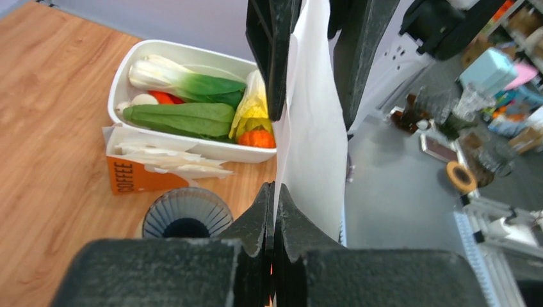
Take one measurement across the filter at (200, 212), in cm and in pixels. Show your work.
Real size ≈ 9.0 cm
Edge pixels: (147, 212), (230, 212)
Apparent size = 230 − 147 = 83 px
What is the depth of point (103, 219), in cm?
45.0
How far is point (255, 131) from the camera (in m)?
0.563
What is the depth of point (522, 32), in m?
3.769
